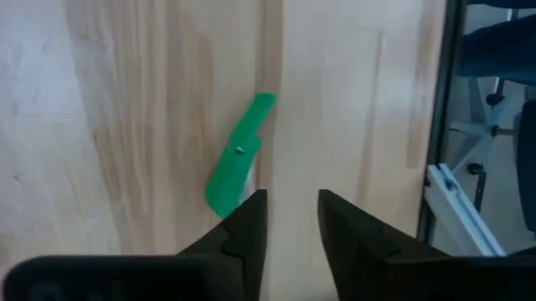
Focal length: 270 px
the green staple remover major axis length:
7.2 cm.
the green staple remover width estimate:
1.7 cm.
